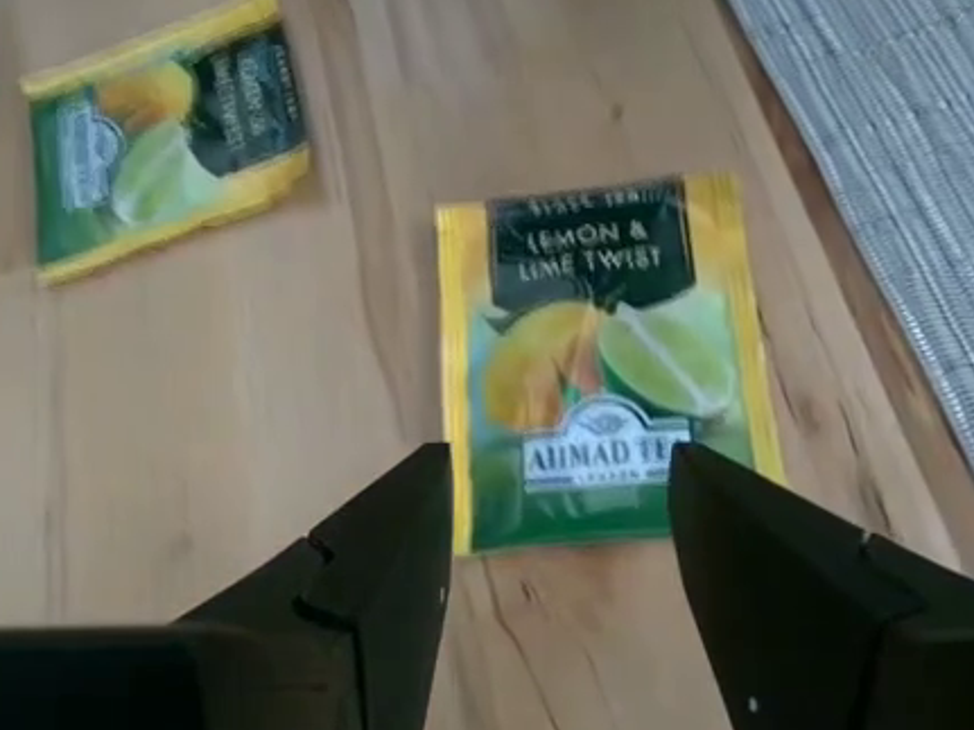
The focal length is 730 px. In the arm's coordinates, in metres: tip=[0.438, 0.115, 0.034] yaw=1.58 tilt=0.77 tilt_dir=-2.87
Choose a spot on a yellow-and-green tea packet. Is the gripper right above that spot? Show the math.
Yellow-and-green tea packet: pixel (604, 367)
Going straight down, the gripper lands at: (598, 501)
Offset right in the picture ≈ 0.002 m
Offset up in the picture ≈ 0.026 m
Picture right, in the arm's axes = (cos(yaw), sin(yaw)) = (cos(1.58), sin(1.58)) = (-0.009, 1.000)
Picture up, in the arm's axes = (-sin(yaw), cos(yaw)) = (-1.000, -0.009)
Move = offset right × picture right + offset up × picture up = 0.002 × (-0.009, 1.000) + 0.026 × (-1.000, -0.009) = (-0.026, 0.002) m
New position = tip + move = (0.438, 0.115) + (-0.026, 0.002) = (0.412, 0.117) m
Length of the move = √((-0.026)² + 0.002²) = 0.026 m
Lined up (within 0.02 m)? 0.026 ≥ 0.02, so no
